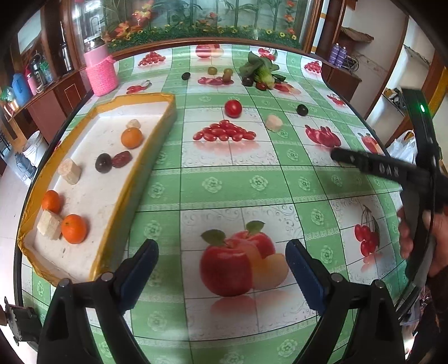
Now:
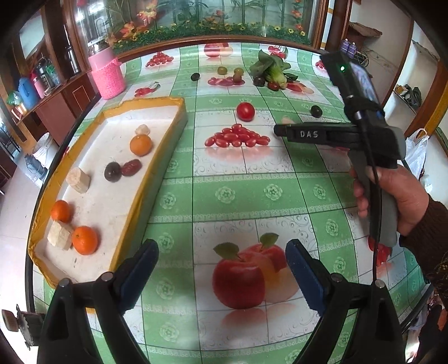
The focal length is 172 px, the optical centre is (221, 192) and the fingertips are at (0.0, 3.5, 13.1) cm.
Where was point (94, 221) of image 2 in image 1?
[84, 211]
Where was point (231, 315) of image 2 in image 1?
[219, 303]
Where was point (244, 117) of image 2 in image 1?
[232, 114]
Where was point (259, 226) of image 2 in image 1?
[245, 214]
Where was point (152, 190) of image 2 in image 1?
[141, 180]
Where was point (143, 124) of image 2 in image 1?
[135, 119]
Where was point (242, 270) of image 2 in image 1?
[229, 256]
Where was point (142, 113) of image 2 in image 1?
[134, 108]
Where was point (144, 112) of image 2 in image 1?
[136, 108]
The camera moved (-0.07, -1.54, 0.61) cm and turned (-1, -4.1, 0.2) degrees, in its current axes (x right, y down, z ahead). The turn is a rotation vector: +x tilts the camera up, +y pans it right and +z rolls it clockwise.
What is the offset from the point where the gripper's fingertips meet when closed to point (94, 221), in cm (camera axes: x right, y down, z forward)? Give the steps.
Same point in image 1: (84, 211)
Lens distortion: too large to triangulate
Depth ≈ 17.7 cm
Right of the camera ≈ -16.4 cm
Down from the camera ≈ 3.7 cm
From the fingertips = (right, down, depth) − fingertips = (-16.4, 3.7, 17.7) − (0.0, 3.5, 13.1) = (-16.4, 0.2, 4.6) cm
If I closed now, would that point be between the fingertips? no
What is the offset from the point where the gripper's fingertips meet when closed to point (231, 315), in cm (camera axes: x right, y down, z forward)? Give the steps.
Same point in image 1: (219, 303)
Lens distortion: too large to triangulate
Depth ≈ 13.4 cm
Right of the camera ≈ 1.0 cm
Down from the camera ≈ 11.7 cm
From the fingertips = (right, down, depth) − fingertips = (1.0, 11.7, 13.4) − (0.0, 3.5, 13.1) = (1.0, 8.2, 0.3) cm
If I closed now, would that point be between the fingertips? no
